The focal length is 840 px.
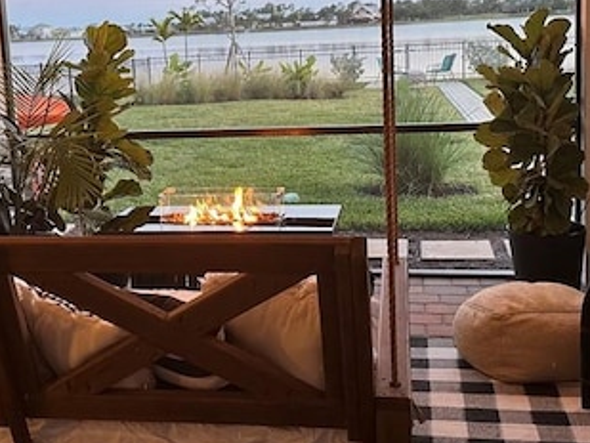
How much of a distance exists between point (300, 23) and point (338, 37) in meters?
0.27

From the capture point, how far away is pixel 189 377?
7.54 ft

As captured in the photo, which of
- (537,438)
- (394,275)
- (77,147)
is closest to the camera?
(394,275)

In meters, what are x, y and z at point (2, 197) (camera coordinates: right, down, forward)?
(-1.75, -0.14, 4.95)

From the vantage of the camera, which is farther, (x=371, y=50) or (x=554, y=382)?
(x=371, y=50)

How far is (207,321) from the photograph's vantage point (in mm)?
2110

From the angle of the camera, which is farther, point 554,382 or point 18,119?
point 18,119

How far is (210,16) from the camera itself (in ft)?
17.9

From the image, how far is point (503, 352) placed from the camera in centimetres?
365

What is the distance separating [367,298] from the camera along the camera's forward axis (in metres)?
2.01

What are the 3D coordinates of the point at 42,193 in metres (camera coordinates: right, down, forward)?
(-1.52, -0.17, 4.99)

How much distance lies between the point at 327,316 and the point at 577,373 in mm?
1932

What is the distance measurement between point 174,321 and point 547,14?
3.19 metres

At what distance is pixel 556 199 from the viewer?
462 centimetres

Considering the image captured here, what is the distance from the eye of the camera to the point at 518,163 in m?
4.63

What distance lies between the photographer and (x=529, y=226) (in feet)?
15.4

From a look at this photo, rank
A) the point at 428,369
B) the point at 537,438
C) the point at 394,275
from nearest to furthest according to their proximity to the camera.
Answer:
the point at 394,275, the point at 537,438, the point at 428,369

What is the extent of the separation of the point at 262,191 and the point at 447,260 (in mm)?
1239

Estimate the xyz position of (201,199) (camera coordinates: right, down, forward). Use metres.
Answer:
(-0.55, -0.13, 4.91)

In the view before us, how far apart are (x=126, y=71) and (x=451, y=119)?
80.7 inches

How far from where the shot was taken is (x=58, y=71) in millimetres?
5197

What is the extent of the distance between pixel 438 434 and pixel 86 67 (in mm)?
3062

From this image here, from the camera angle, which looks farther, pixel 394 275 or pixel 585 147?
pixel 585 147
